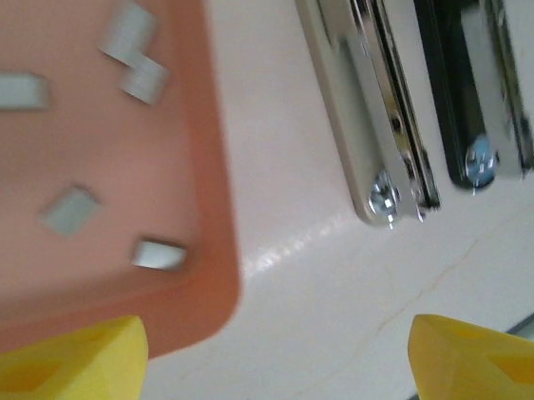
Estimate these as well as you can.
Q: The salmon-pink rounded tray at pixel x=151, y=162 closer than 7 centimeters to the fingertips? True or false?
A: False.
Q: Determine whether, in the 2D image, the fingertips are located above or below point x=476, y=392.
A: Above.
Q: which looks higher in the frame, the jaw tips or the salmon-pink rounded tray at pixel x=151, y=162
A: The salmon-pink rounded tray at pixel x=151, y=162.
